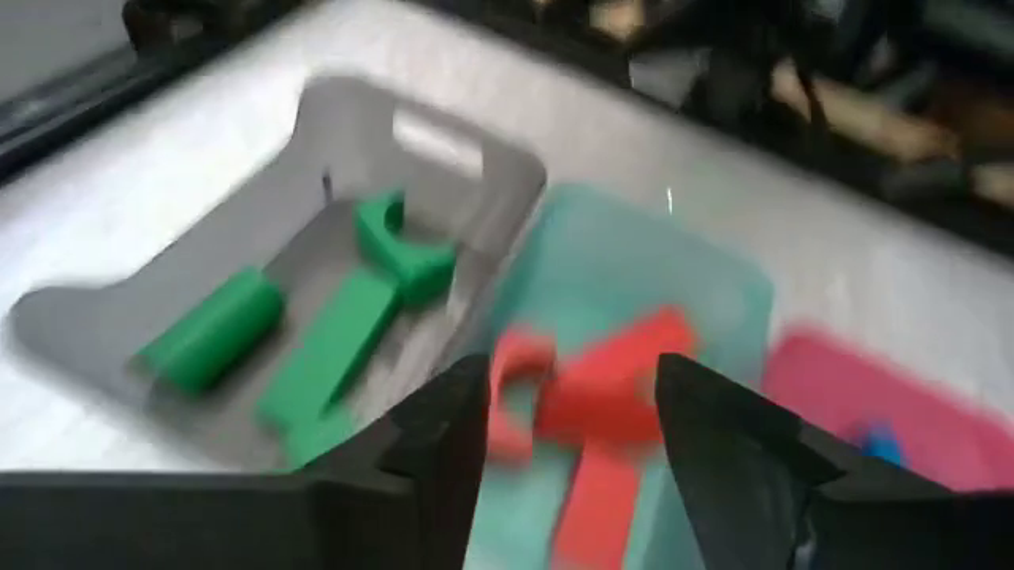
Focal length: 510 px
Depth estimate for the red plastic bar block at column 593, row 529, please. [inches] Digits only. 8.8
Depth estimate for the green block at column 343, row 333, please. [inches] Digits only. 9.9
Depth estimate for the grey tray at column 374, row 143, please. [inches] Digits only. 11.5
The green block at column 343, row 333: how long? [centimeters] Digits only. 8.7
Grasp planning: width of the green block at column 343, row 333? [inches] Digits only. 1.3
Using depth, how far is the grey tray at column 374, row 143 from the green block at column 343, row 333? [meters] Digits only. 0.112
